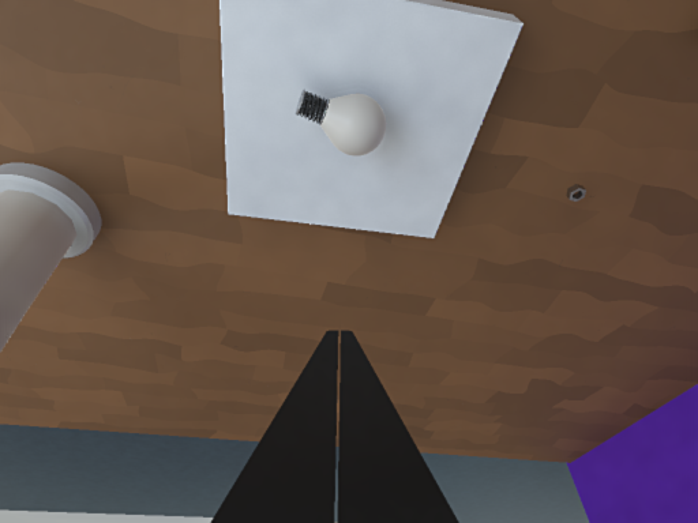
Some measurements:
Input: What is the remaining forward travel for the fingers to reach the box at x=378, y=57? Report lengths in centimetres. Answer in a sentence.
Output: Along where the gripper points, the separation between its tips and the box at x=378, y=57 is 19.0 centimetres.
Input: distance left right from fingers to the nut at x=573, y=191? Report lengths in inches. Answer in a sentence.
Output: The left/right gap between the gripper fingers and the nut at x=573, y=191 measures 7.7 inches right.
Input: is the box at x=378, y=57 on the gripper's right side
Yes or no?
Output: Yes
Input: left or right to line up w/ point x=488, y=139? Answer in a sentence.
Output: In this image, point x=488, y=139 sits on the gripper's right.
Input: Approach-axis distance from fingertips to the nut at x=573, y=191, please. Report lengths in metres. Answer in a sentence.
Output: To be level with the nut at x=573, y=191, the gripper must still advance 0.211 metres.
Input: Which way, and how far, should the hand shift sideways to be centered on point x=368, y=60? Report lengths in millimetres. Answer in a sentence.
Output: Relative to the jaws, the side-to-side position of point x=368, y=60 is 16 millimetres right.
